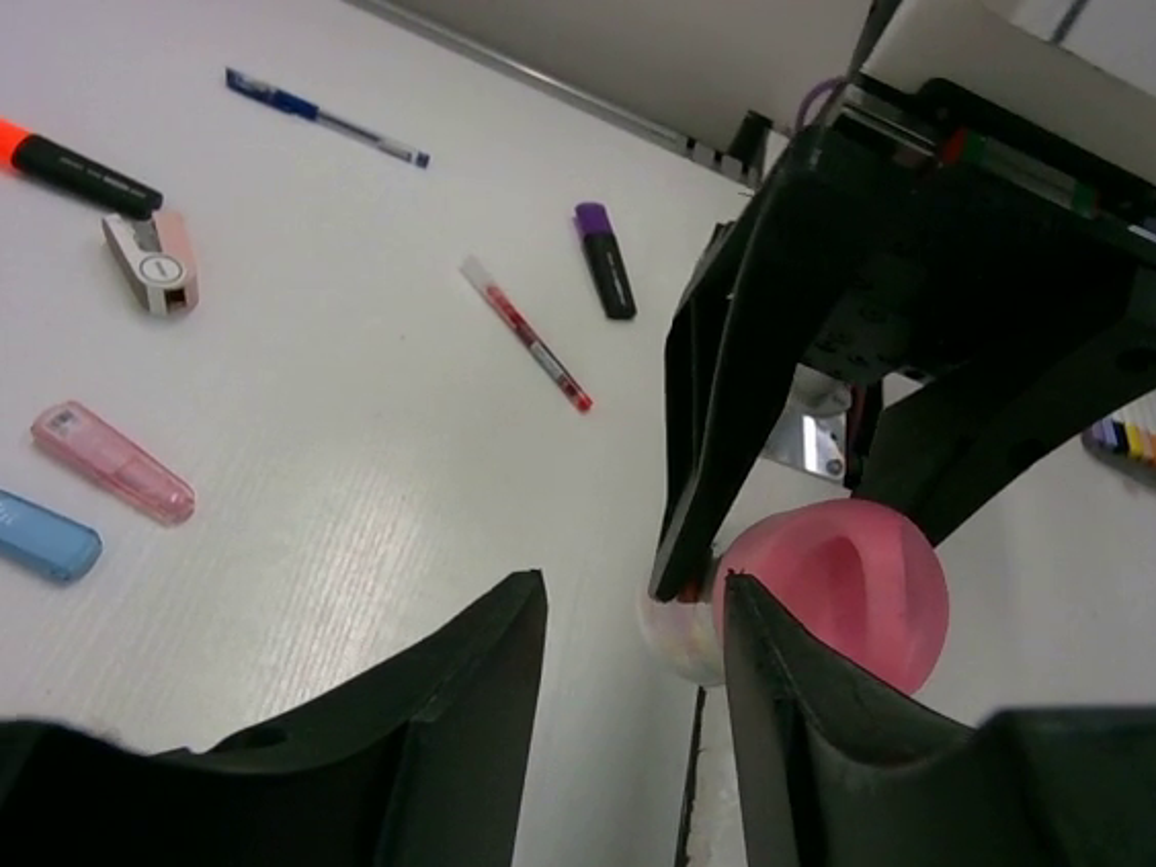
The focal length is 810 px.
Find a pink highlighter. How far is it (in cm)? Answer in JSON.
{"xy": [70, 431], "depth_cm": 40.6}
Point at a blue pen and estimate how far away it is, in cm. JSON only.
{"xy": [267, 93], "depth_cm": 57.6}
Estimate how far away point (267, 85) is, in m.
0.581
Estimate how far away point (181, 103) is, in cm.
54.8
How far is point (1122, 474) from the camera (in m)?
0.753
